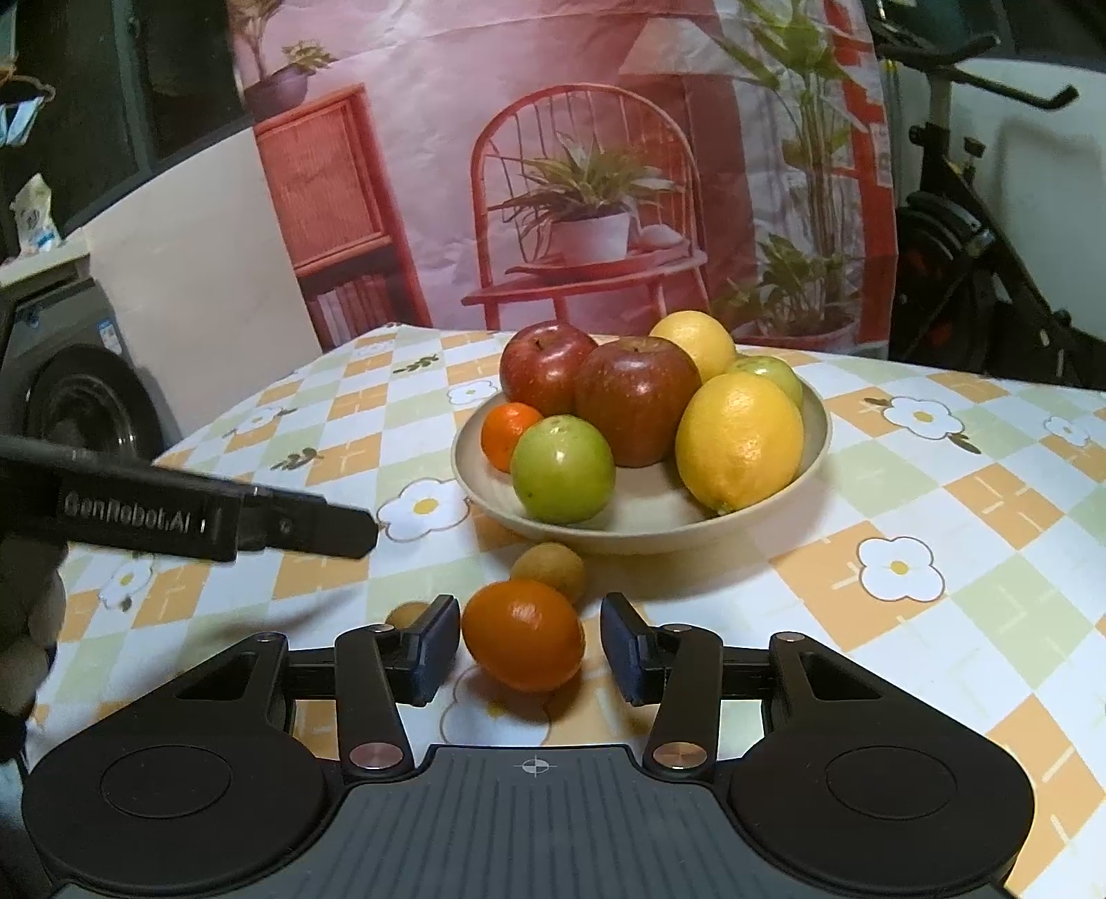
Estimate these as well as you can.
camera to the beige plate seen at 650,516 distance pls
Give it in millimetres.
225 mm from the camera.
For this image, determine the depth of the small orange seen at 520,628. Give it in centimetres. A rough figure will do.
I'd estimate 13 cm.
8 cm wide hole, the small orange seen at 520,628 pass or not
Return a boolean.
true
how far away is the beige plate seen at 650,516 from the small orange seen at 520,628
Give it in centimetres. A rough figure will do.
My estimate is 11 cm.
